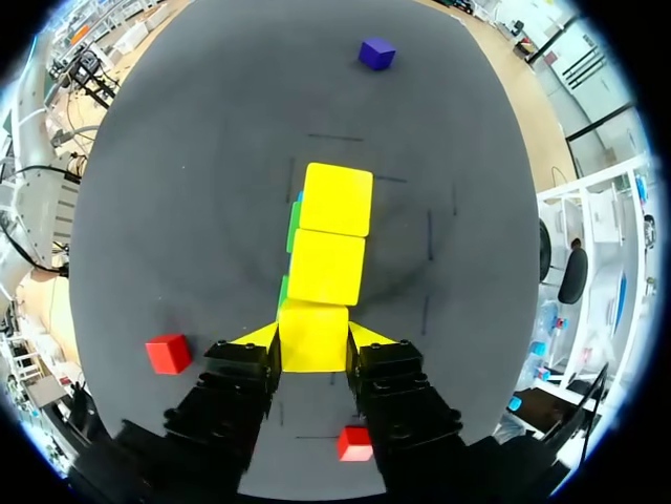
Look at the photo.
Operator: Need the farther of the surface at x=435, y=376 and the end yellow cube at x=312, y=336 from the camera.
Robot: the surface at x=435, y=376
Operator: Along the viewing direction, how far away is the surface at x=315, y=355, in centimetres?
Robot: 9.3 centimetres
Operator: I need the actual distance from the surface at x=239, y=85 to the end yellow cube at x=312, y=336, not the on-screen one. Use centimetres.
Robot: 25.6 centimetres
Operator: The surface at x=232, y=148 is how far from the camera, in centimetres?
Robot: 18.4 centimetres
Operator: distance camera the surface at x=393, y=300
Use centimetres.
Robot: 18.0 centimetres
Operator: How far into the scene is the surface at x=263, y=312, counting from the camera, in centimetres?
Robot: 17.4 centimetres
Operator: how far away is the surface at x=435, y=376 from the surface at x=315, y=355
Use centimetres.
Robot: 16.9 centimetres
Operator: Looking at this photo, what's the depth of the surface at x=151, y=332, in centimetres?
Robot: 16.6 centimetres
